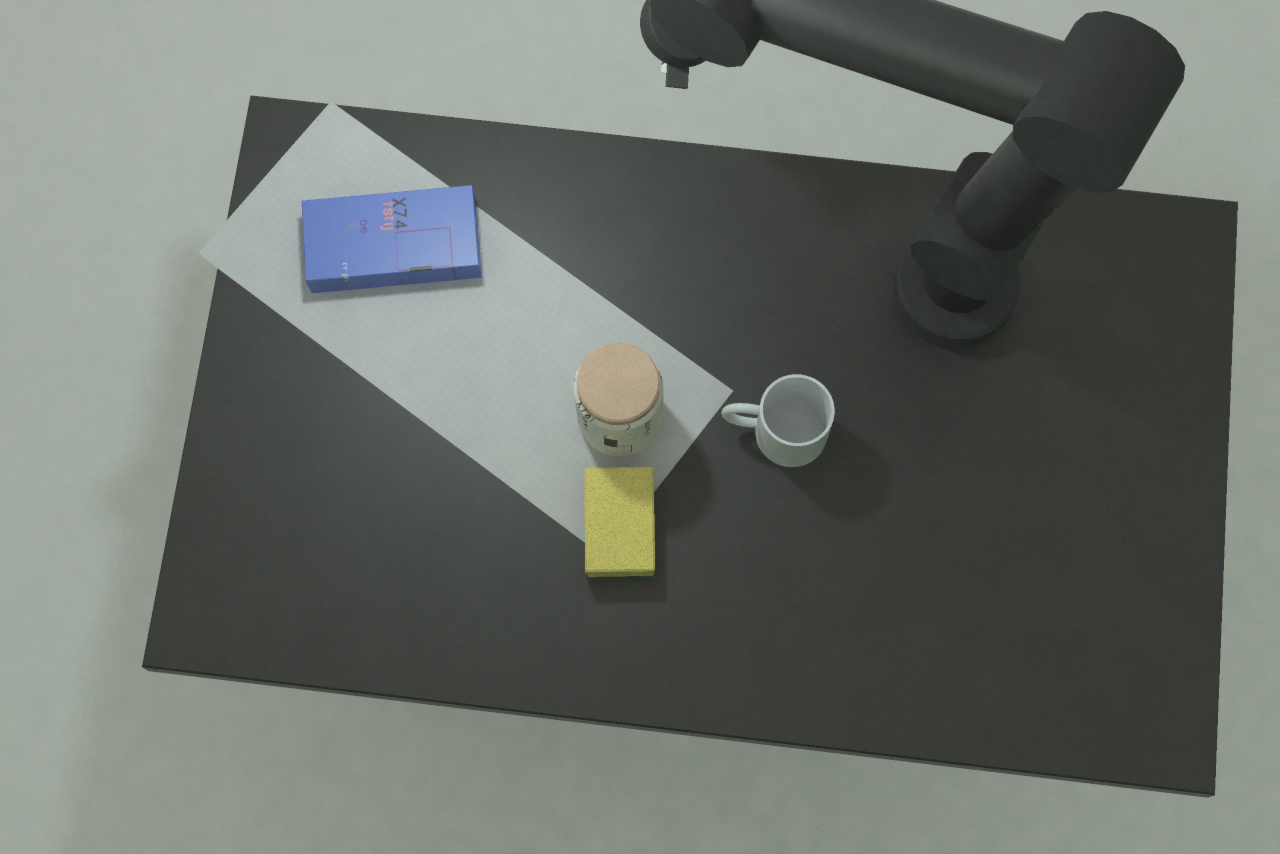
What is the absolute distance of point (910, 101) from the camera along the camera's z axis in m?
2.794

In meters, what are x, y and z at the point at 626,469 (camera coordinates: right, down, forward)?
(-0.014, 0.043, 1.964)

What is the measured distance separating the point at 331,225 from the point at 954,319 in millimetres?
651

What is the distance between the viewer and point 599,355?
1.904m

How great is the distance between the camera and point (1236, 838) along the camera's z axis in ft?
8.233

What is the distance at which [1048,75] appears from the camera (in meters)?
1.536

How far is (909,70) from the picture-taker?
158.8 centimetres

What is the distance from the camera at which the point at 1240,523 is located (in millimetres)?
2622

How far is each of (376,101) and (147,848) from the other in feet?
3.539

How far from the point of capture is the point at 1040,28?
9.267ft

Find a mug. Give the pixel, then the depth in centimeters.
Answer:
(789, 419), 200.8 centimeters

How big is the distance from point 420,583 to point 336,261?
1.134 feet

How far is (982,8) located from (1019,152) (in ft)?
4.143

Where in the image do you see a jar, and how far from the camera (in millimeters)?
[619,399], 1892 millimeters

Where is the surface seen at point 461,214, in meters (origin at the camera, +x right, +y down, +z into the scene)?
(-0.186, -0.221, 2.034)

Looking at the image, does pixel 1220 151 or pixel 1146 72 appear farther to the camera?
pixel 1220 151

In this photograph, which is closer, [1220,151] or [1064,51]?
[1064,51]

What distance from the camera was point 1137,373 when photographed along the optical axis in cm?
202.3

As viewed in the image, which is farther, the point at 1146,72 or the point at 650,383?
the point at 650,383
